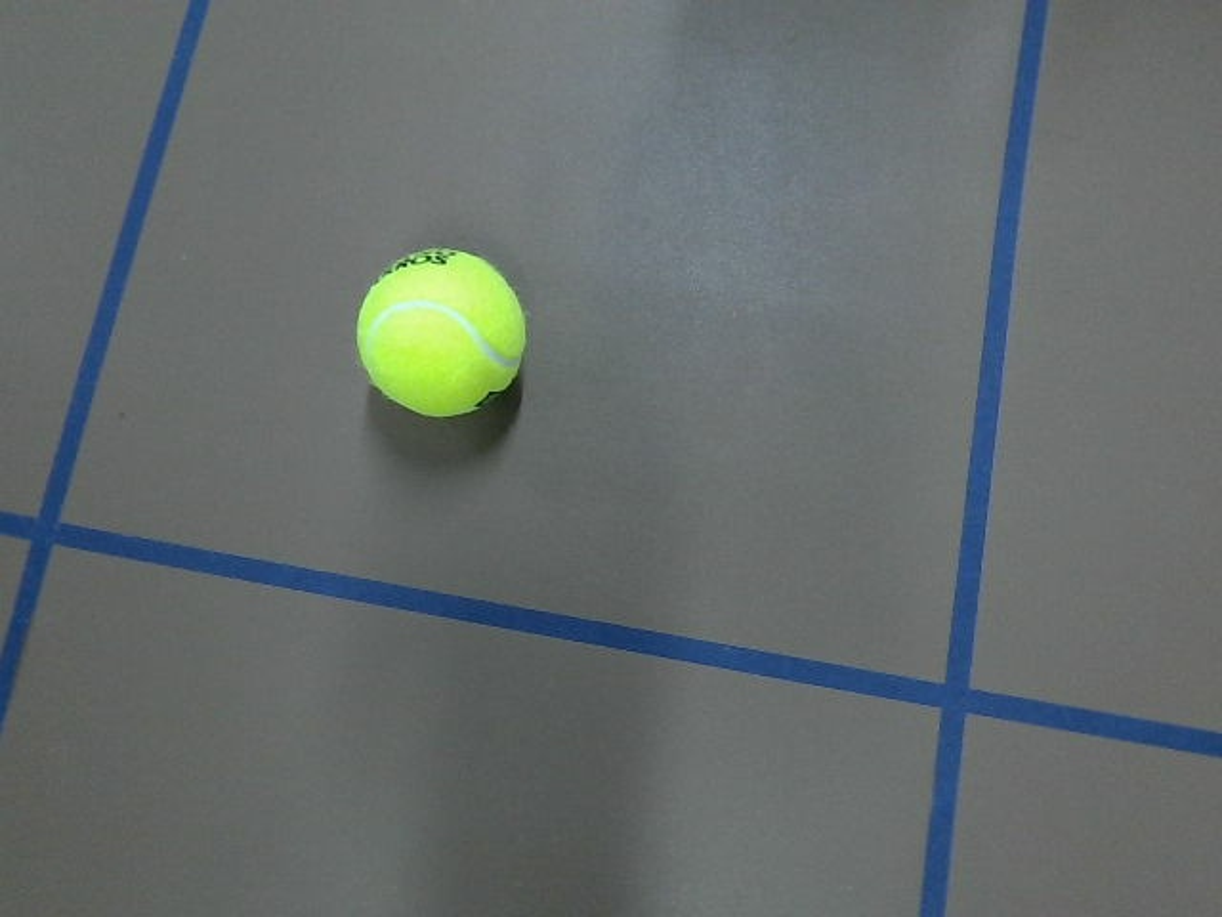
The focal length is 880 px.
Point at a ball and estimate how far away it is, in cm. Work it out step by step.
Position in the image: (440, 323)
Endpoints: (358, 332), (526, 332)
Size in the image = 526 - 358 = 168 px
Actual size ≈ 6.7 cm
Distance from the camera = focal length × actual size / size in the image = 880 × 6.7 / 168 = 35.1 cm
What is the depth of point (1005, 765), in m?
0.362
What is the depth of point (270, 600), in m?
0.386
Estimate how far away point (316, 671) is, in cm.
38.0
